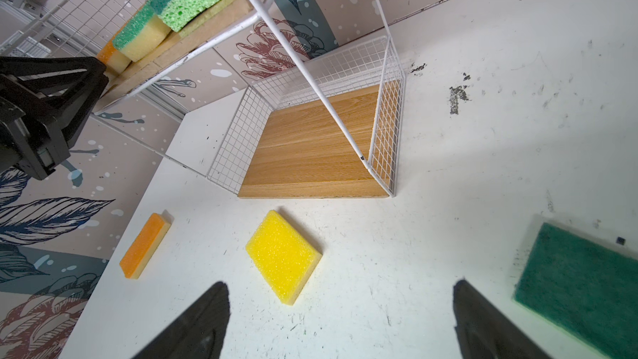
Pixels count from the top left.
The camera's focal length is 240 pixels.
From which side of the photo should a sideways-moving cover start so that the yellow sponge seen at column 285, row 259 stays visible longer than the green sponge seen at column 608, row 297, right or left?
Answer:
right
Would a gripper starting at the left edge of the image have more or less risk of hitting the green sponge seen at column 608, row 297 than one at the right edge?
Answer:
less
